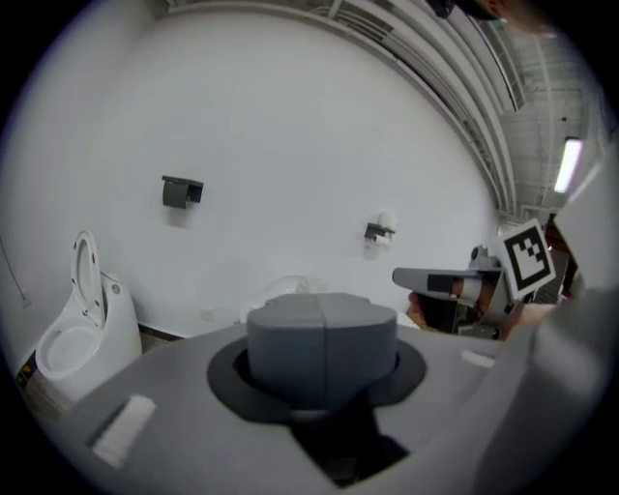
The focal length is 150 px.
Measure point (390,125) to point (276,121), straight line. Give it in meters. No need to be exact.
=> Estimated: 0.78 m.
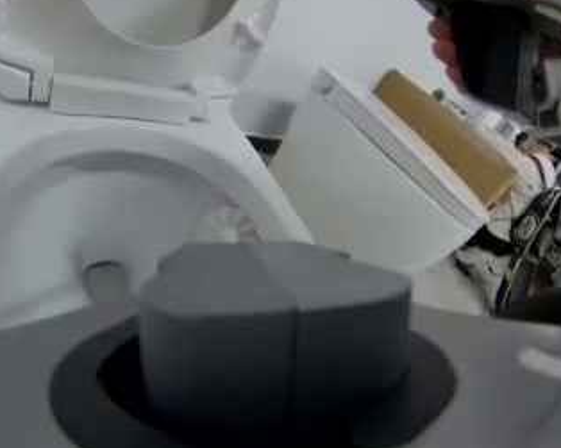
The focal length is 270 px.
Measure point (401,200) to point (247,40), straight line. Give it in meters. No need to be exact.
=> Estimated: 0.56 m.
